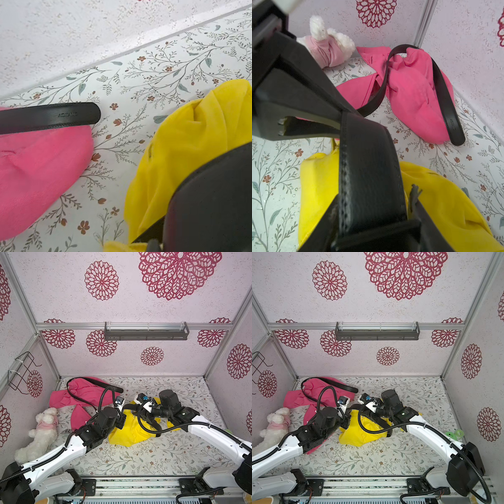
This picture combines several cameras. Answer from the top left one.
Taking depth into account, the point at (57, 177) and the point at (143, 194) are 11.8 centimetres apart.
The 3D distance between the point at (0, 195) and the point at (97, 41) comes to 36.7 centimetres.
The depth of the point at (146, 19) is 56.3 centimetres.
